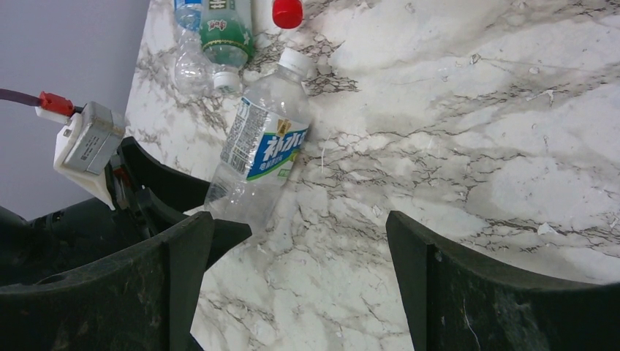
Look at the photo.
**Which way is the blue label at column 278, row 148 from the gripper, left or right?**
Left.

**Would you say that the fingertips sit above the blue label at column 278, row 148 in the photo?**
No.

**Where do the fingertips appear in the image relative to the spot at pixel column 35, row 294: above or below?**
Above.

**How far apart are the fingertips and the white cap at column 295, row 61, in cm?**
18.6 cm.

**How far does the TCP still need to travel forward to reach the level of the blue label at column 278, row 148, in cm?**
13.9 cm.

